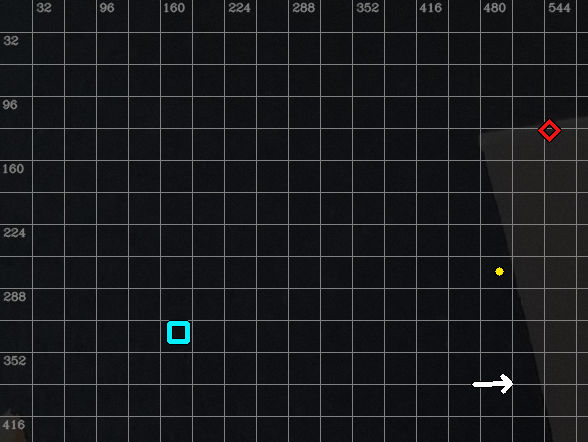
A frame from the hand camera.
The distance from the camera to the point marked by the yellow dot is 29cm.
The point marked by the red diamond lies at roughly 19cm from the camera.
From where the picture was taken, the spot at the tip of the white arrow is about 28cm away.
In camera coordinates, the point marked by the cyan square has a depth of 28cm.
